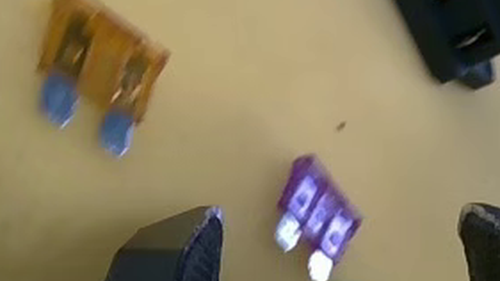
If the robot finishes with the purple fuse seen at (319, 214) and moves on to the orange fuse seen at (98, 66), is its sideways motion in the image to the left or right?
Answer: left
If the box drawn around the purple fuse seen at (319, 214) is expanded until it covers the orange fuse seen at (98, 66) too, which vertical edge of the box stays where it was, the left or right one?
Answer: right
